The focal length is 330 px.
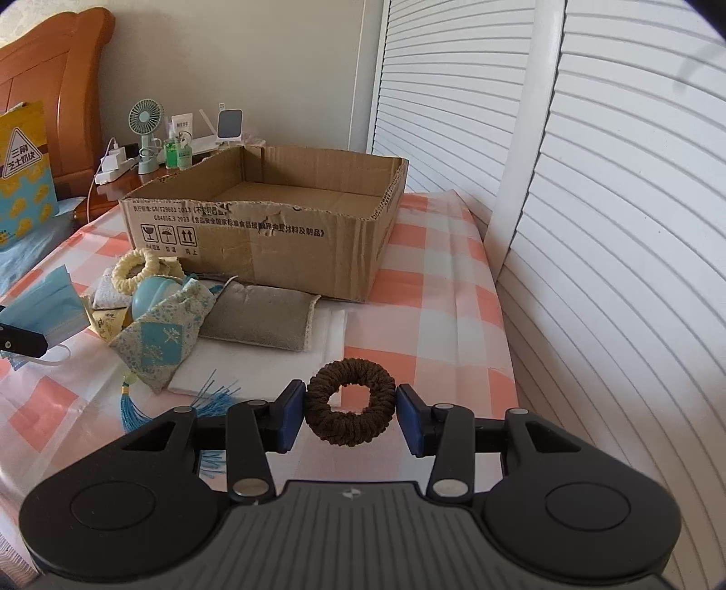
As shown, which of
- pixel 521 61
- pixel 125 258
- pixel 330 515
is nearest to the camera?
pixel 330 515

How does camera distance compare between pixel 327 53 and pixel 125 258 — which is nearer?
pixel 125 258

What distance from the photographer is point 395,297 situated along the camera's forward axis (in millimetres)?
293

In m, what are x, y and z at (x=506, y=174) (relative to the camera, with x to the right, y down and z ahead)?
(0.192, -0.169, 0.361)

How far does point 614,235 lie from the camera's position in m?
0.22

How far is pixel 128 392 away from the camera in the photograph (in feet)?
0.59

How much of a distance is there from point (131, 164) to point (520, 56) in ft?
3.26

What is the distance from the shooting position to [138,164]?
78.9cm

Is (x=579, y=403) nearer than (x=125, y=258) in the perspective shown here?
No

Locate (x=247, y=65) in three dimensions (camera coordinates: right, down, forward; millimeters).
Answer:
(-319, -759, 801)

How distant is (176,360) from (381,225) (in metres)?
0.19

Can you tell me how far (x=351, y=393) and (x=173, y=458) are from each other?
0.15 m

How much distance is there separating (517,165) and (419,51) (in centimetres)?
49.8

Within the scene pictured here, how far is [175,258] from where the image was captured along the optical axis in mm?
284

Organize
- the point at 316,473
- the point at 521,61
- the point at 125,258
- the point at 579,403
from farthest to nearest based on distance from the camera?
the point at 521,61 → the point at 579,403 → the point at 125,258 → the point at 316,473

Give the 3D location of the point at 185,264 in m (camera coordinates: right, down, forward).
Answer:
(-0.158, -0.046, 0.295)

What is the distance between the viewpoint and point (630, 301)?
0.21 metres

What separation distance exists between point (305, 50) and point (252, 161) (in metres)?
0.67

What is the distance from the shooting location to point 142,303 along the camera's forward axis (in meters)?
0.21

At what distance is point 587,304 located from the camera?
0.873 ft

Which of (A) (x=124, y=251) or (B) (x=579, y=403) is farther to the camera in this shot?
(A) (x=124, y=251)

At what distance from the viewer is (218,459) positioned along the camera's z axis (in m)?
0.17

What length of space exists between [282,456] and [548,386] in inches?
11.86
